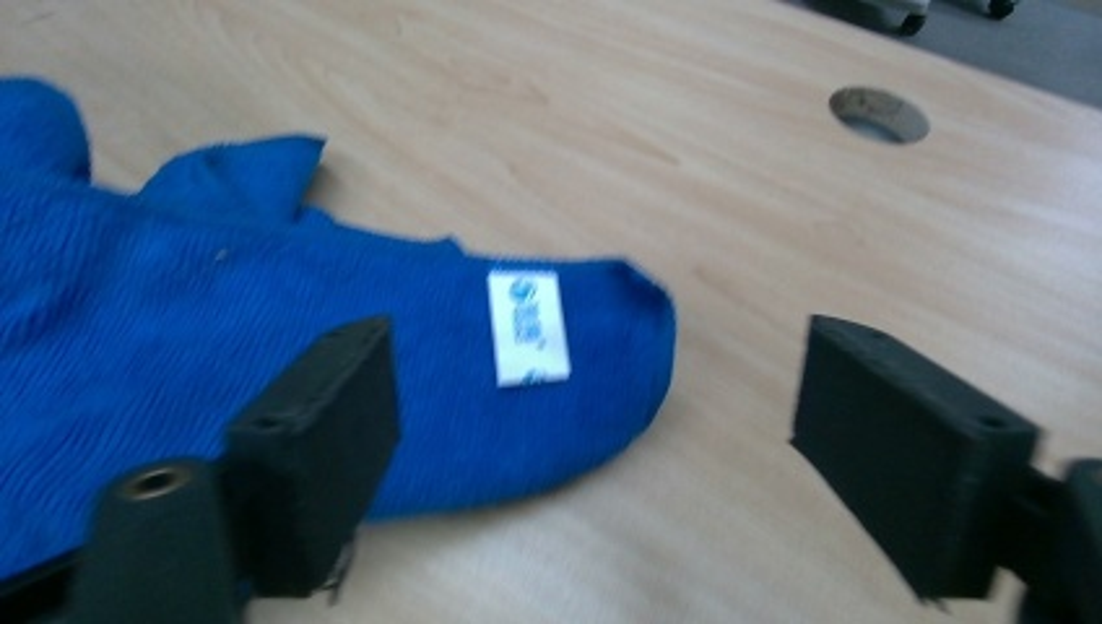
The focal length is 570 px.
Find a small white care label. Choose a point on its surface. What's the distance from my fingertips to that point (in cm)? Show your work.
Where the fingertips would meet: pixel (594, 344), depth ≈ 11.2 cm
Small white care label: pixel (526, 305), depth ≈ 16.9 cm
Forward = object depth − fingertip depth = 16.9 − 11.2 = 5.7 cm
Right of the fingertips ≈ -1.6 cm
Down from the fingertips ≈ -0.8 cm
Distance = √(forward² + right² + down²) = √(5.7² + (-1.6)² + (-0.8)²) = 6.0 cm
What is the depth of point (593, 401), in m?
0.16
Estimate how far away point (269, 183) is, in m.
0.20
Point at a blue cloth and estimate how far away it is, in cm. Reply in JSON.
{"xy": [178, 282], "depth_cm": 16.9}
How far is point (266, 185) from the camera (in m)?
0.20
